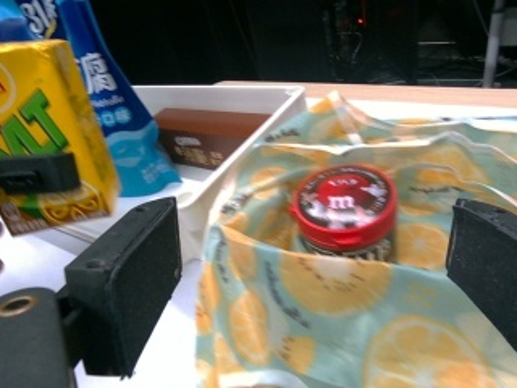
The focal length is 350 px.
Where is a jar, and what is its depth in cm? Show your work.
Location: (343, 209)
Edges: (291, 208), (394, 214)
Size in the image = √((394 - 291)² + (214 - 208)²) = 103 px
Actual size ≈ 6.4 cm
Distance from the camera = focal length × actual size / size in the image = 350 × 6.4 / 103 = 21.7 cm
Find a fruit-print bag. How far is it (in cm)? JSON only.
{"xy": [314, 320], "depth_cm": 16.3}
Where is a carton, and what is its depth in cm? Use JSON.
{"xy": [15, 102], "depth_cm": 18.9}
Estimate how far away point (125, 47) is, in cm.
136.8
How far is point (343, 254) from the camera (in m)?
0.208
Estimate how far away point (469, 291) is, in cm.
8.8
